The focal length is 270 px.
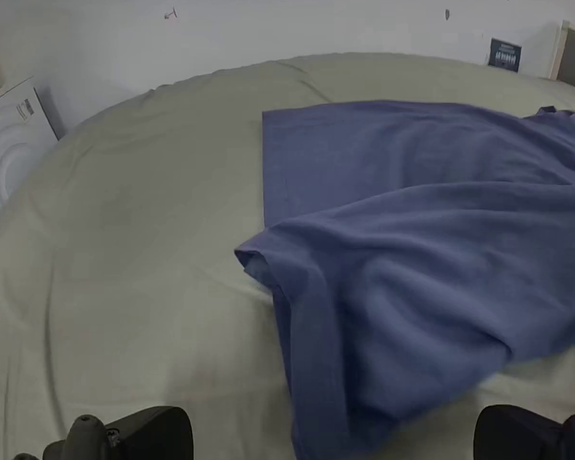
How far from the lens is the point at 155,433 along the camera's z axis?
0.061 meters

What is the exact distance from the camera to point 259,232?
18.3 cm

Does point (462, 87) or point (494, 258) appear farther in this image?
point (462, 87)

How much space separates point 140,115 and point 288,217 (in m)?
0.562

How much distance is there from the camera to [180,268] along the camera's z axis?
0.180m

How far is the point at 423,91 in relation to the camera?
0.387m

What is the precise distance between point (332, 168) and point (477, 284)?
14.8 cm

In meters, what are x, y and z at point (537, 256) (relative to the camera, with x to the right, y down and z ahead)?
(0.168, 0.010, 0.131)

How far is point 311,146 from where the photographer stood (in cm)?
26.3

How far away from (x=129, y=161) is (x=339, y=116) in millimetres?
286

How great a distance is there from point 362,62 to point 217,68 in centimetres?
54.6

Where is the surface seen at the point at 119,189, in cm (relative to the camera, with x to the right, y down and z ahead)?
(-20.0, -5.5, 28.9)

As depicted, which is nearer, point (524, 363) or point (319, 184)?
point (524, 363)

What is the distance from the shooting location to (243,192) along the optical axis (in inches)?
8.95

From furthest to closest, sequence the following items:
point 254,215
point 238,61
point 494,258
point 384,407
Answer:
point 238,61 → point 254,215 → point 494,258 → point 384,407

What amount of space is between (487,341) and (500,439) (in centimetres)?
7.2

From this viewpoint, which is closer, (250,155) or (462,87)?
(250,155)

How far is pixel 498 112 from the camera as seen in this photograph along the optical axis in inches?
11.60

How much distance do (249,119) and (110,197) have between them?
0.199 metres

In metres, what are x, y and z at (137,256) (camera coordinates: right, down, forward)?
(-0.120, 0.016, 0.198)

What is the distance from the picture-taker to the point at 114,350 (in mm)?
144

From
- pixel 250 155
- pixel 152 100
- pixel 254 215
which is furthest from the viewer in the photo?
pixel 152 100

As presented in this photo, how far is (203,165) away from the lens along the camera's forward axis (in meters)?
0.278
